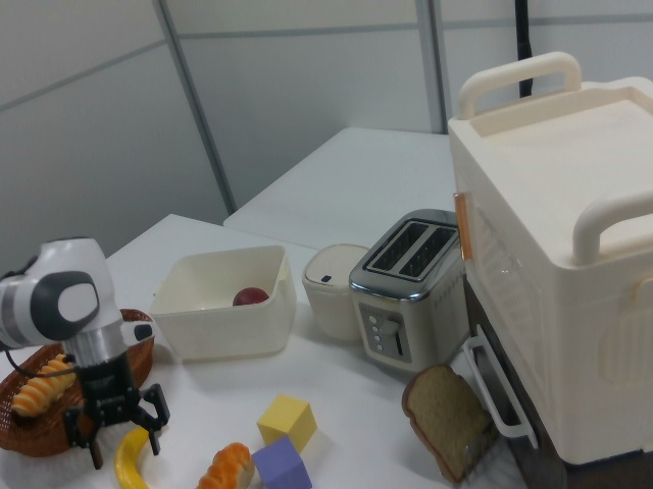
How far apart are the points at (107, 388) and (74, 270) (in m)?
0.182
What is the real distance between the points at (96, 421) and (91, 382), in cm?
7.0
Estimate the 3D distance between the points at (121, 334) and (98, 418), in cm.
13.0
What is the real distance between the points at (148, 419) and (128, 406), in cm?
4.3
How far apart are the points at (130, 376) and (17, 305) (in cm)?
21.4
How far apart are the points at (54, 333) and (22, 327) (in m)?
0.038
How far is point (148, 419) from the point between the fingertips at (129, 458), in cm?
6.7
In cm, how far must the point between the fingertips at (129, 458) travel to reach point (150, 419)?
6.8
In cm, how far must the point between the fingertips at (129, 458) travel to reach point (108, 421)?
7.3
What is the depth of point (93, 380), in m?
0.889
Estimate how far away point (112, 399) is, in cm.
92.1
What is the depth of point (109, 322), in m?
0.890
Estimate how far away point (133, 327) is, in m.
0.928
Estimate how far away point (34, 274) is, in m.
0.807
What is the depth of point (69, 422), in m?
0.918
